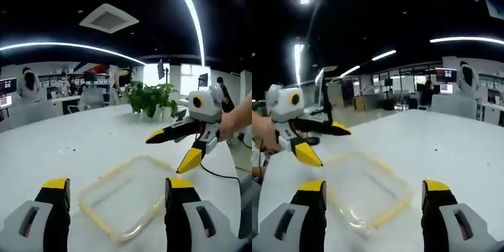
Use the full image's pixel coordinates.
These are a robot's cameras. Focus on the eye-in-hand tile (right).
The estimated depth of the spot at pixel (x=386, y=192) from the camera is 21.5 cm.
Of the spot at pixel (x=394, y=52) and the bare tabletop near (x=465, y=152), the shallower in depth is the bare tabletop near (x=465, y=152).
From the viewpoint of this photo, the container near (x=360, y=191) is 22.1 cm away.
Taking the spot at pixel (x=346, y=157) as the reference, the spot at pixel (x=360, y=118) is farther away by 360.8 cm.
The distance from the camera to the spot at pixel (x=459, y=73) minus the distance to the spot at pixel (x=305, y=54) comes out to -89.1 cm.
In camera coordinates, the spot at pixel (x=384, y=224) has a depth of 13.9 cm.
